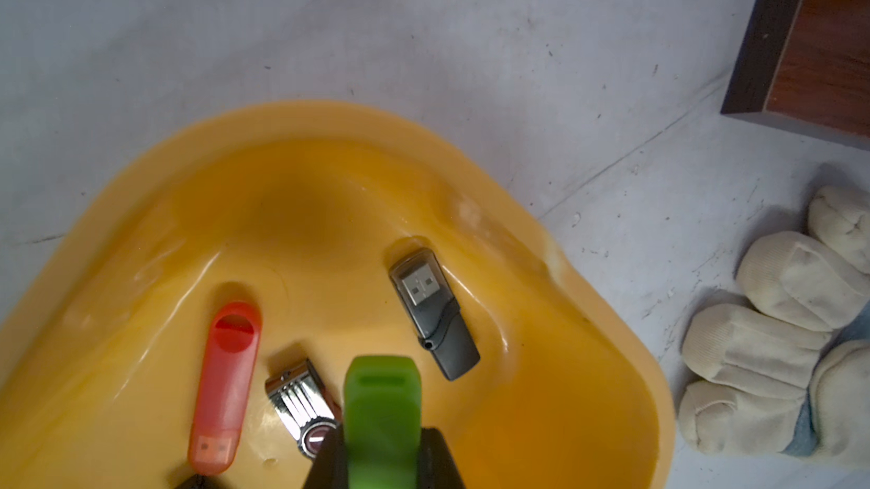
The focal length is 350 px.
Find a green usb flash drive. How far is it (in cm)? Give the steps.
Position in the image: (382, 402)
Endpoints: (346, 448), (418, 448)
Size in pixels = 418 - 346 = 72 px
True size: about 1.7 cm
Depth = focal length * true size / size in pixels = 350 * 1.7 / 72 = 8.3 cm
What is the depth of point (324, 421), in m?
0.138
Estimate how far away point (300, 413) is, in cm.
13.5
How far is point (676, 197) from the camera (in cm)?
16.2
